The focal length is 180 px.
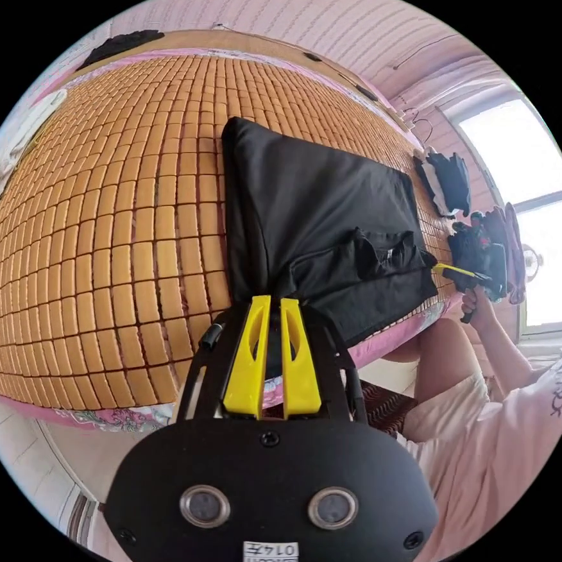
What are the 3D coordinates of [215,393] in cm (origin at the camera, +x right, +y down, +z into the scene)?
(-2.6, 4.3, 5.9)

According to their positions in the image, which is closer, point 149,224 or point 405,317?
point 149,224

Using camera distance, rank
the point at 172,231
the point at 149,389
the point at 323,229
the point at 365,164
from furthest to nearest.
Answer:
the point at 365,164, the point at 323,229, the point at 172,231, the point at 149,389

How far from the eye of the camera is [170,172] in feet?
0.652

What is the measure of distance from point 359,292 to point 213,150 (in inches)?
13.18

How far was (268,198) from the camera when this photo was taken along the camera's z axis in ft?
0.760

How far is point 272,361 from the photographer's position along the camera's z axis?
0.202 meters

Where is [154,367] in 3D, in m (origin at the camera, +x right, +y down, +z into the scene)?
(-0.140, 0.093, 0.154)

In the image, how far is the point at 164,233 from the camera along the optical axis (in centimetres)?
18.8

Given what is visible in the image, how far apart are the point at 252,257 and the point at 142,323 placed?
5.83 inches

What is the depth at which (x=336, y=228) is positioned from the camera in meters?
0.289

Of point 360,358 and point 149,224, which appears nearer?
point 149,224

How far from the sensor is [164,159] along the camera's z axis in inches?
7.74

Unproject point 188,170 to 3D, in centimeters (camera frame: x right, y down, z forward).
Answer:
(-12.9, -15.9, 20.9)

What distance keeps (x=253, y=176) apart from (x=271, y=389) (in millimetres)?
291

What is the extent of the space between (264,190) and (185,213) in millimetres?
108

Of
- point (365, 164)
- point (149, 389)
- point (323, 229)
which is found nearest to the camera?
point (149, 389)

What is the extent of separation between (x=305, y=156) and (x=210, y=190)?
192mm

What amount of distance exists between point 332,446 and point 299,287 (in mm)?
193

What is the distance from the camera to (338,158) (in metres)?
0.331

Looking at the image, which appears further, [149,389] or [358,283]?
[358,283]

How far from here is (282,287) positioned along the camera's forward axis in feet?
0.684

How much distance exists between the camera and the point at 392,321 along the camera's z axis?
0.320m
